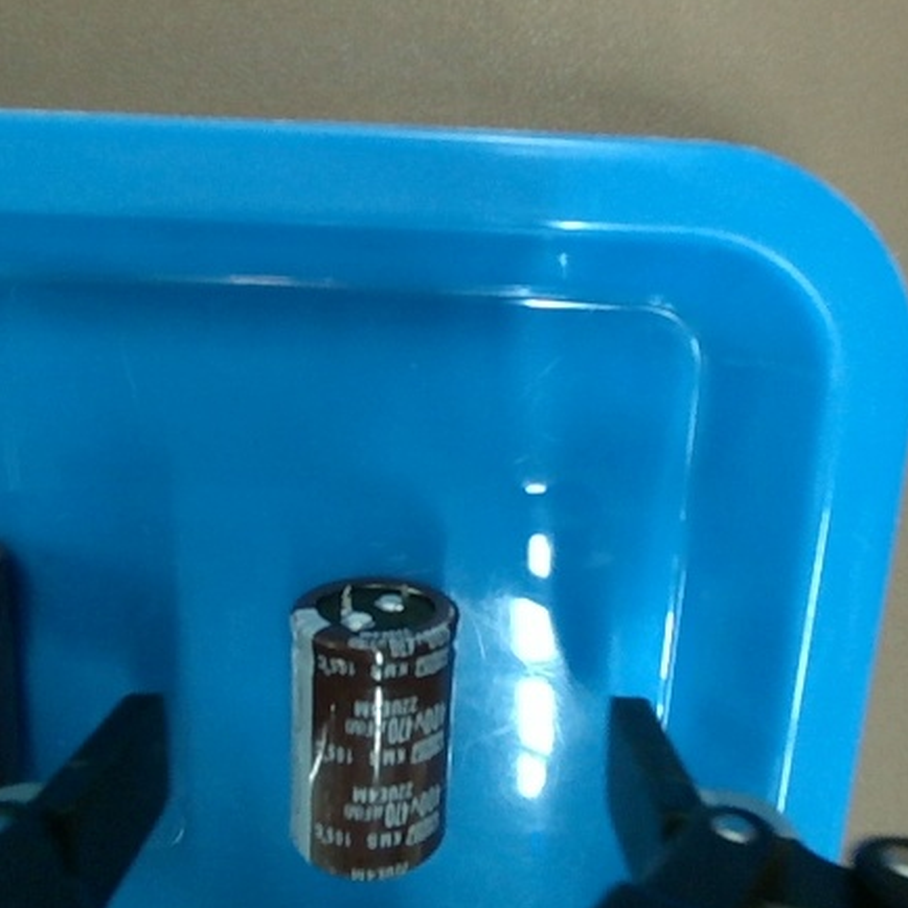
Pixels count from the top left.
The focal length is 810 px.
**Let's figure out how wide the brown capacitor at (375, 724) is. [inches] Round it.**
1 in.

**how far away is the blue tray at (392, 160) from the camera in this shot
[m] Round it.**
0.12 m.

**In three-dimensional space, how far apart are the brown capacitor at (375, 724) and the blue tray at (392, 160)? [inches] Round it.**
4 in.

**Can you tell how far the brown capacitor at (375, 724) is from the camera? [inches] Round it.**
5 in.

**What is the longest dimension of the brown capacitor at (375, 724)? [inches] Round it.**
2 in.

